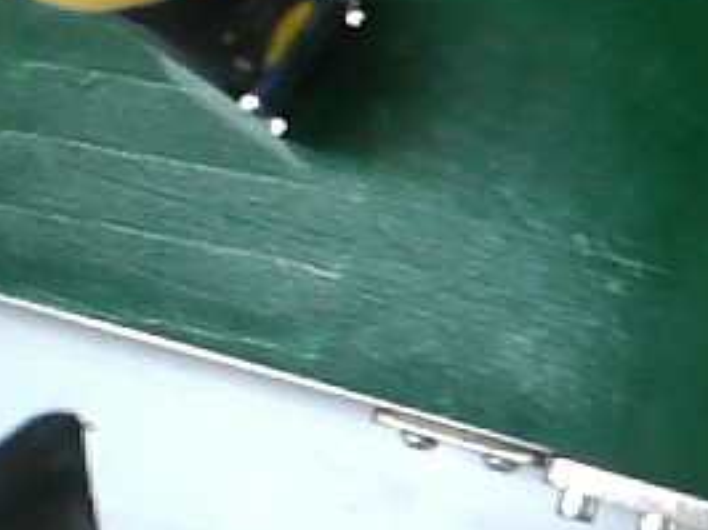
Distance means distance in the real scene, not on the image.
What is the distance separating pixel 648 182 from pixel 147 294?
0.097 m

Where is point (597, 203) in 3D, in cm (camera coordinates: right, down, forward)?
(4.5, -1.1, 24.0)

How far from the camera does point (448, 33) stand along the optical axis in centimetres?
25.2

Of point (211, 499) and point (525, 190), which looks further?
point (211, 499)

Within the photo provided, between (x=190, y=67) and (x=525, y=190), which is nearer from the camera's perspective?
(x=190, y=67)

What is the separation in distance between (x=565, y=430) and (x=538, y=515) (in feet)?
0.241

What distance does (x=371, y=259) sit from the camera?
248 millimetres

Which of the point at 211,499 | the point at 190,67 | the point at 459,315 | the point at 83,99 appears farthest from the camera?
the point at 211,499

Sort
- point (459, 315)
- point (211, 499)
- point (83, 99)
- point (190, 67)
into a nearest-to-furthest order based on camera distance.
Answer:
point (190, 67) → point (459, 315) → point (83, 99) → point (211, 499)

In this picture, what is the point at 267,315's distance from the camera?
0.822 feet

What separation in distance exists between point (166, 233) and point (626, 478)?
9.8 cm

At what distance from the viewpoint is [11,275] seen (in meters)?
0.262

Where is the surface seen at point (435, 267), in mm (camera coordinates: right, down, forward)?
(15, 1, 245)

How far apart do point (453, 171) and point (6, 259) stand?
0.087 m

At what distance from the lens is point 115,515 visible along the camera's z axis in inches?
12.76

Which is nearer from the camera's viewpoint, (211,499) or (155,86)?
(155,86)

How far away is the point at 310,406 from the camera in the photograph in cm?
31.8

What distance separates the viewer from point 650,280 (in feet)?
0.774

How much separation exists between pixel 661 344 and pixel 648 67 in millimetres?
52

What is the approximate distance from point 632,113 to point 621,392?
52 mm

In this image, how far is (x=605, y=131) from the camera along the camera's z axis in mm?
242

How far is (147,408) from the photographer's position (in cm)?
32.7

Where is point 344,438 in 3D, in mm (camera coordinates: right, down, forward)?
(-2, 40, 315)
